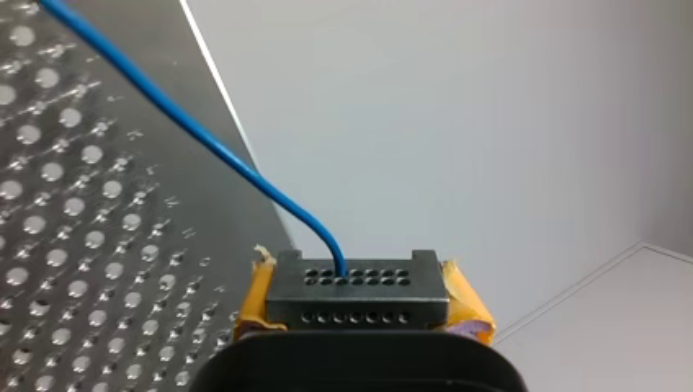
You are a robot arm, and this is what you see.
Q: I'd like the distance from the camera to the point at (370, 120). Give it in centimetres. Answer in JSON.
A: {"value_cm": 100.5}
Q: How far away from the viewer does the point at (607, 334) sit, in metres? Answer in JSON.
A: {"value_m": 1.186}
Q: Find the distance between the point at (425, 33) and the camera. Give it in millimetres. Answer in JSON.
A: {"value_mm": 991}
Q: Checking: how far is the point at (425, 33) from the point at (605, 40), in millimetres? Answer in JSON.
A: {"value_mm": 513}
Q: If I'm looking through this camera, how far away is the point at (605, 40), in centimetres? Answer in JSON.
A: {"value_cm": 119.7}
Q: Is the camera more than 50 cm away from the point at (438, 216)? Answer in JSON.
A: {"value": true}
